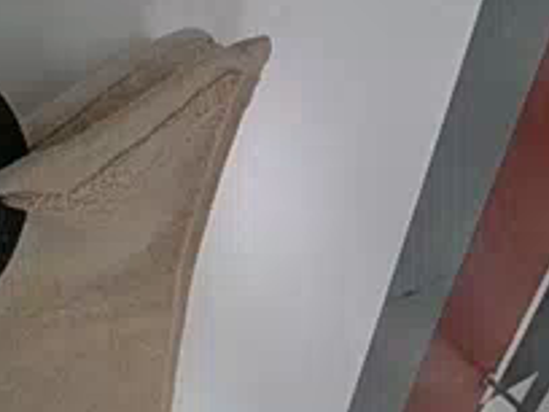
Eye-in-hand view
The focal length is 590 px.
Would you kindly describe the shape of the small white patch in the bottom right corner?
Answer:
It looks roughly triangular.
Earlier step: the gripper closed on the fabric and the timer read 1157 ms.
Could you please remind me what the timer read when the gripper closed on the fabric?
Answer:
The timer read 1157 ms.
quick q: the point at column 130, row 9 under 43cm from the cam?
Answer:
yes
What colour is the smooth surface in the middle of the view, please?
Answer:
White or very light grey
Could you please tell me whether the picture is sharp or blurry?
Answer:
The picture is rather blurry and lacks fine detail.
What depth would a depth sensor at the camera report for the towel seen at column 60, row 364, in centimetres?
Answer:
33.4
